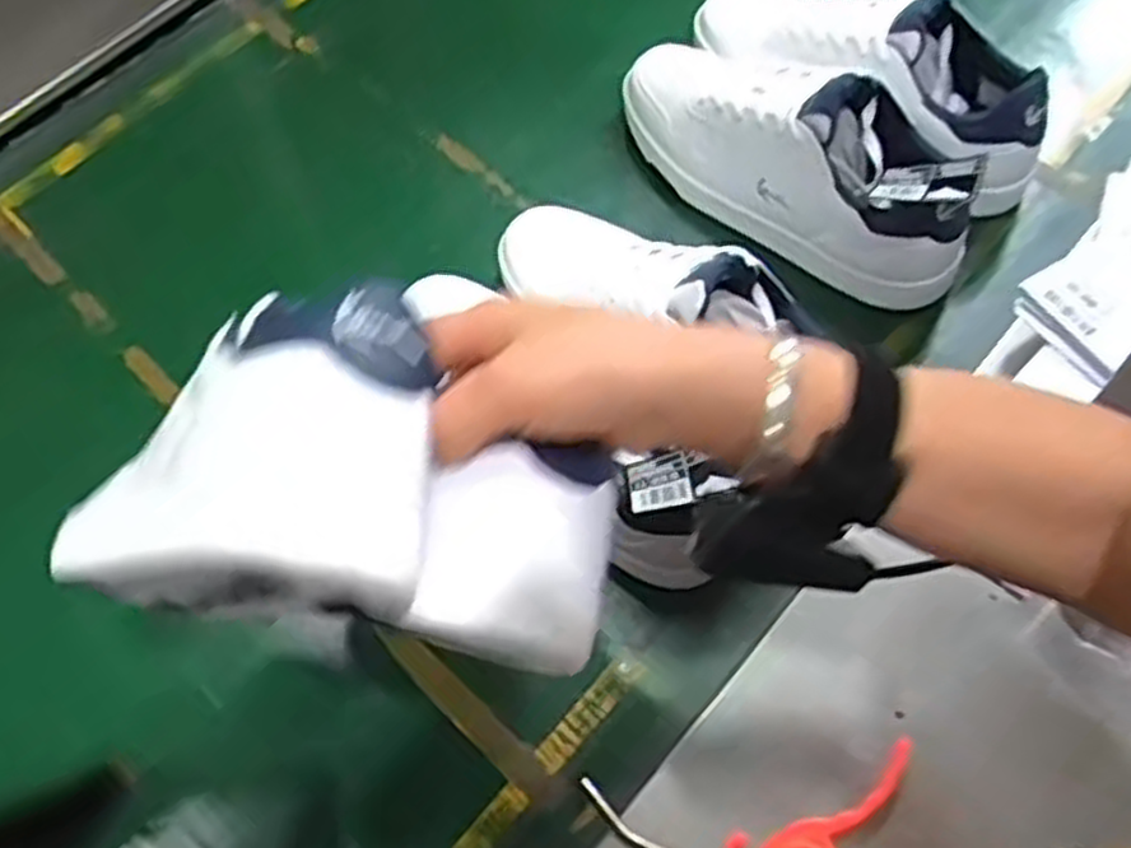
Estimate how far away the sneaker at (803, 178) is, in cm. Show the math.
Edges: (633, 62), (965, 254)
Physical size across the view ~ 28.5 cm
Apparent size = sqrt((965 - 633)**2 + (254 - 62)**2) = 384 px
Focal length ~ 1010 px
Depth = focal length * physical size / apparent size = 1010 * 28.5 / 384 = 75.0 cm
